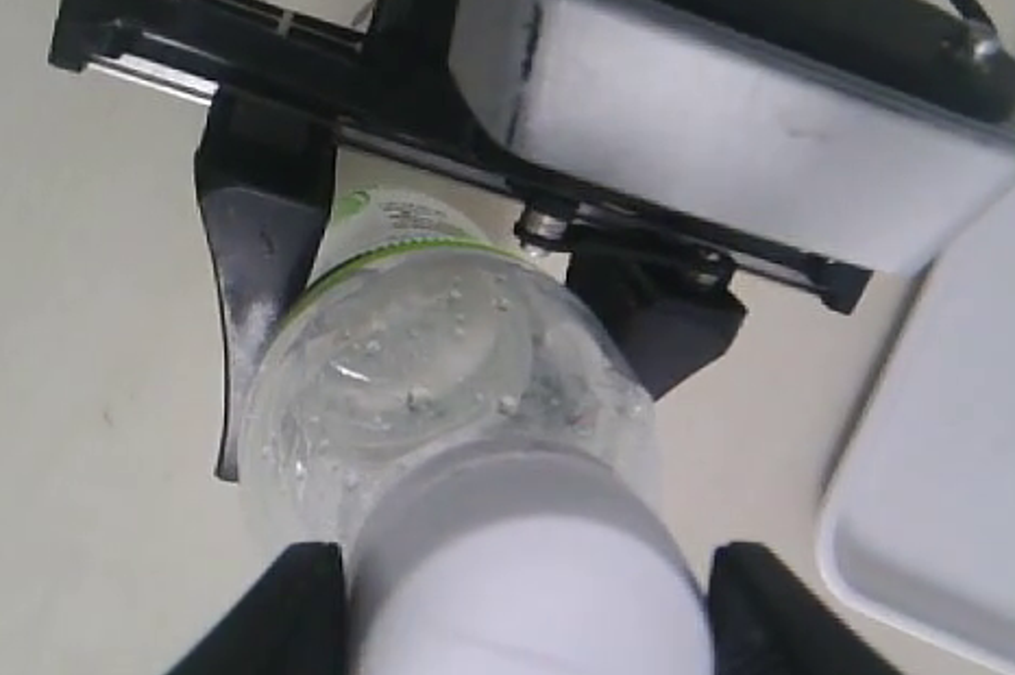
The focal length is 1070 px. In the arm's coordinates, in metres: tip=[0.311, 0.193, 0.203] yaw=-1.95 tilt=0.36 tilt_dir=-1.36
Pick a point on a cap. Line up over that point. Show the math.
Cap: at (532, 673)
Where the gripper would land: (530, 627)
Offset right in the image ~ -0.004 m
Offset up in the image ~ 0.002 m
Image right, in the arm's axes = (cos(yaw), sin(yaw)) = (cos(-1.95), sin(-1.95)) = (-0.370, -0.929)
Image up, in the arm's axes = (-sin(yaw), cos(yaw)) = (0.929, -0.370)
Move = offset right * image right + offset up * image up = -0.004 * (-0.370, -0.929) + 0.002 * (0.929, -0.370) = (0.003, 0.003) m
New position = tip + move = (0.311, 0.193) + (0.003, 0.003) = (0.314, 0.196) m
Length of the move = sqrt(0.003**2 + 0.003**2) = 0.004 m
Lined up before moving (within 0.02 m)? 0.004 < 0.02, so yes
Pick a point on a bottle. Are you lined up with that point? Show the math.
Bottle: at (449, 421)
Where the gripper would land: (530, 627)
Offset right in the image ~ -0.002 m
Offset up in the image ~ 0.016 m
Image right, in the arm's axes = (cos(yaw), sin(yaw)) = (cos(-1.95), sin(-1.95)) = (-0.370, -0.929)
Image up, in the arm's axes = (-sin(yaw), cos(yaw)) = (0.929, -0.370)
Move = offset right * image right + offset up * image up = -0.002 * (-0.370, -0.929) + 0.016 * (0.929, -0.370) = (0.016, -0.004) m
New position = tip + move = (0.311, 0.193) + (0.016, -0.004) = (0.327, 0.189) m
Length of the move = sqrt(0.016**2 + (-0.004)**2) = 0.016 m
Lined up (within 0.02 m)? 0.016 < 0.02, so yes
